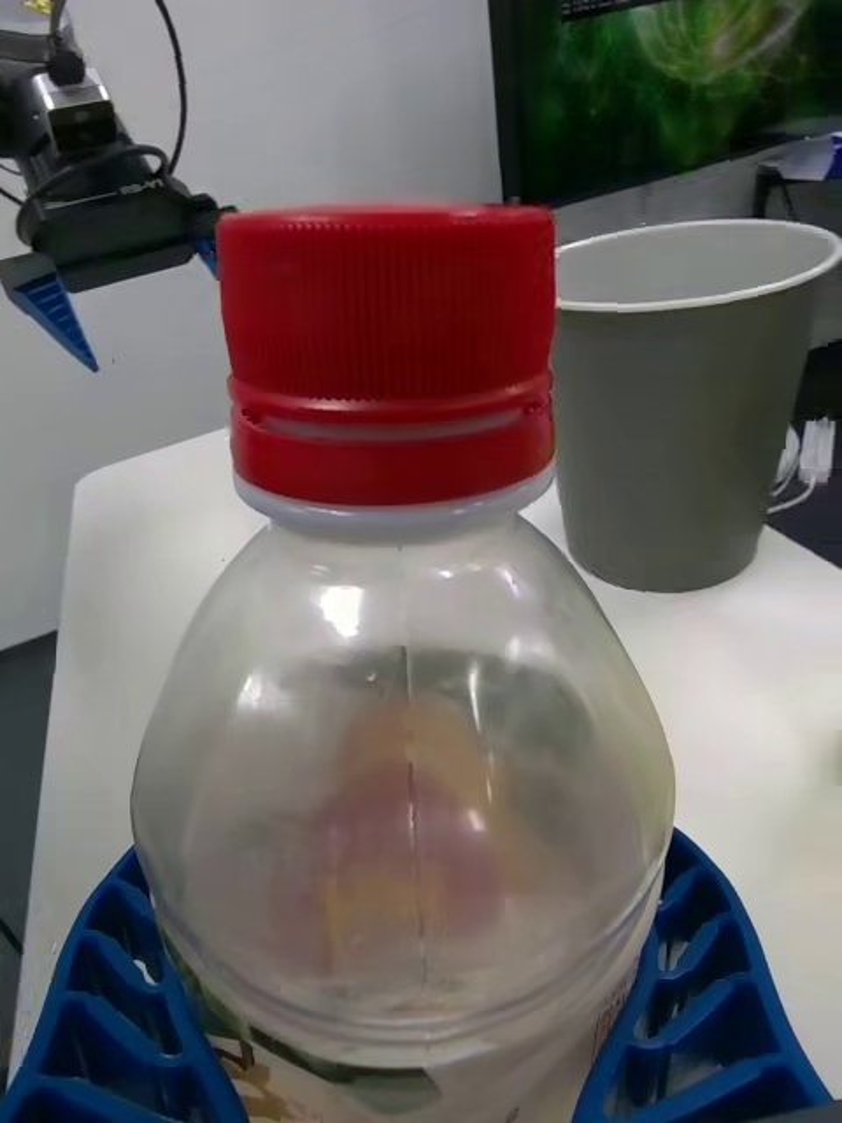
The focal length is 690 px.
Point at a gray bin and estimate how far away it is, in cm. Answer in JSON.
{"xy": [676, 388], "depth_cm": 42.5}
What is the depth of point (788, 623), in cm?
48.6
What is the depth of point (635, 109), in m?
1.475
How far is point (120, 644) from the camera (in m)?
0.601
